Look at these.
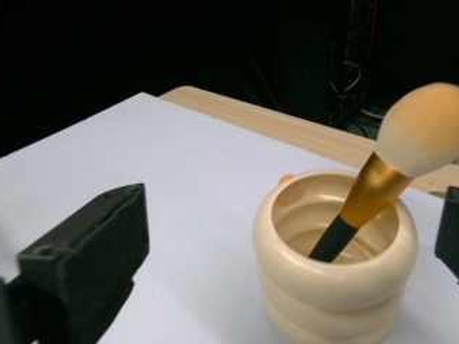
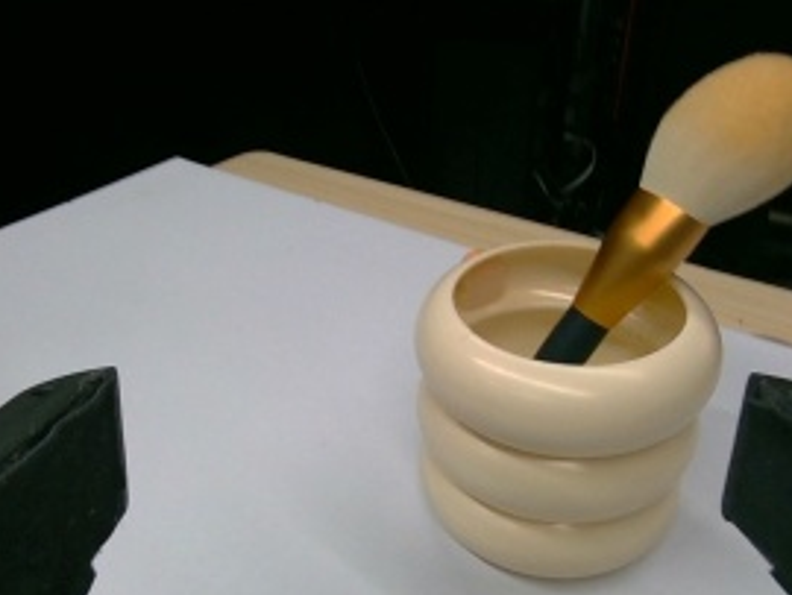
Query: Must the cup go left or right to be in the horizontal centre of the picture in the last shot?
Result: left
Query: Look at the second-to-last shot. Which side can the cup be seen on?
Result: right
